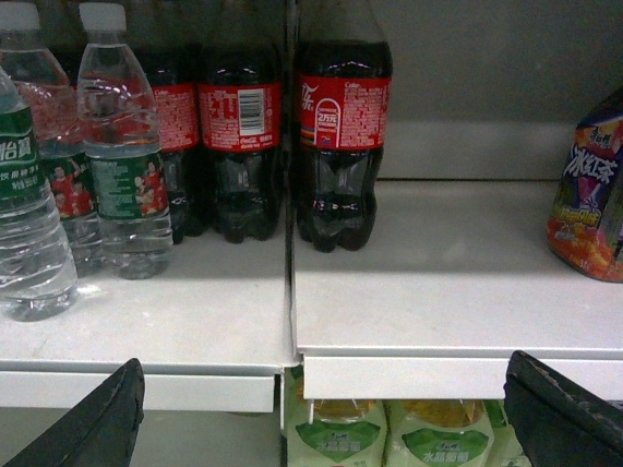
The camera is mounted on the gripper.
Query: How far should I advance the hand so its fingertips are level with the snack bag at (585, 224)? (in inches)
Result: 11.1 in or so.
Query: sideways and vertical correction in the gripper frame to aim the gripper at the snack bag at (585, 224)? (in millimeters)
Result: Shift 254 mm to the right and 84 mm down.
